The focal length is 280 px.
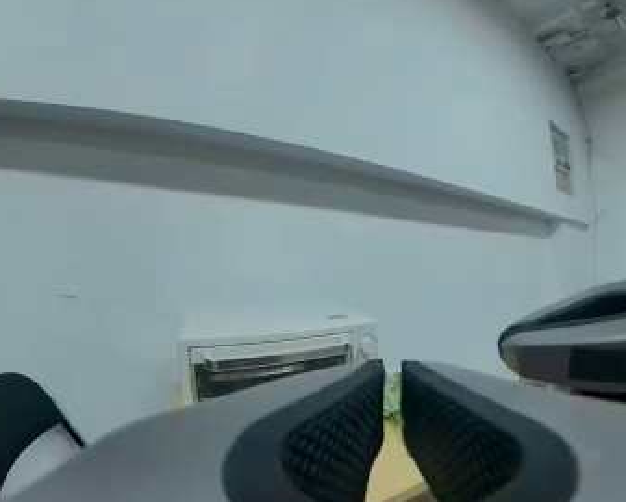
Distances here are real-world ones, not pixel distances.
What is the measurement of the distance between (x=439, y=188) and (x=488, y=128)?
1.591 feet

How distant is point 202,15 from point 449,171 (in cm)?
109.4

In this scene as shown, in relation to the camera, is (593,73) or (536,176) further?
(593,73)

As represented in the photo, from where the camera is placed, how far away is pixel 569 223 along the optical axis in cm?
166.7

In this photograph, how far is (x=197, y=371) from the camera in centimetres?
52.9

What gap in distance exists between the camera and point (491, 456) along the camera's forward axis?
5.7 cm

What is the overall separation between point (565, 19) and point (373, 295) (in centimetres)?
266.3

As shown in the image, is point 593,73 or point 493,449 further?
point 593,73

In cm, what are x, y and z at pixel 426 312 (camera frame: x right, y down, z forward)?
(52.0, 29.9, 122.7)

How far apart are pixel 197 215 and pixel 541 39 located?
296.6cm

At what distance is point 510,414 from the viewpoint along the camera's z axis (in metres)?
0.058

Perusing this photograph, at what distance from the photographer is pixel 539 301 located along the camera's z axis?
5.263 feet

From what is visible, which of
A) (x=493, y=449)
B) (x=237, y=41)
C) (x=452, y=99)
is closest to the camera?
(x=493, y=449)

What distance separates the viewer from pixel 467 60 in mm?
1147

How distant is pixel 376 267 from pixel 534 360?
1027 millimetres

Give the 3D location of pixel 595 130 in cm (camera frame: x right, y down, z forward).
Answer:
(271.3, -117.7, 168.3)

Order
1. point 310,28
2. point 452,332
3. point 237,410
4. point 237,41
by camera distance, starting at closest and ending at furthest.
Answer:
point 237,410 → point 237,41 → point 310,28 → point 452,332

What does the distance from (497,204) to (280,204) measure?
4.019 feet

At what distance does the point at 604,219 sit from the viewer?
1.671 m

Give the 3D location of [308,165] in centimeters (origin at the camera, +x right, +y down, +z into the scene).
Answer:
(-2.5, -31.7, 103.2)

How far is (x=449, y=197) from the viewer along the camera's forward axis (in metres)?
1.277

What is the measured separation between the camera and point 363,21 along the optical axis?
3.025 ft

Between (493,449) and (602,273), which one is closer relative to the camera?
(493,449)
